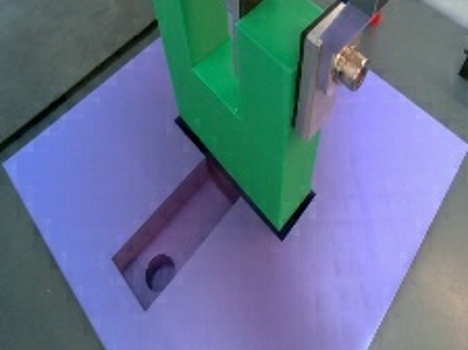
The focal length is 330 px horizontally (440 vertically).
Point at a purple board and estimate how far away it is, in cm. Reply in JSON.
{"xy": [377, 240], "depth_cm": 19.6}
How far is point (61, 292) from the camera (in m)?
0.234
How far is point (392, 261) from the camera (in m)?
0.190
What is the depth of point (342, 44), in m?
0.108
